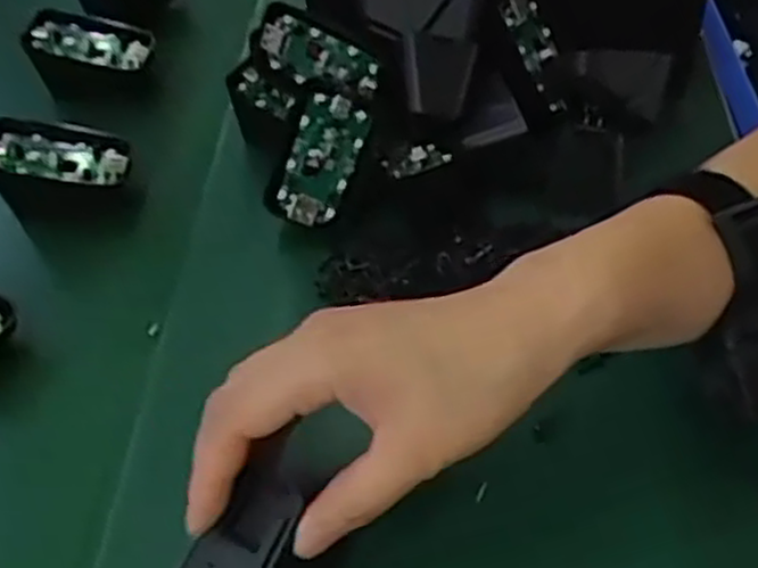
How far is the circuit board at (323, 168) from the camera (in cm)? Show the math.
Opposite edges: (345, 97), (297, 224)
Actual size ~ 6.9 cm
Apparent size = sqrt((345 - 297)**2 + (224 - 97)**2) = 136 px
Focal length ~ 870 px
Depth = focal length * actual size / apparent size = 870 * 6.9 / 136 = 44.1 cm
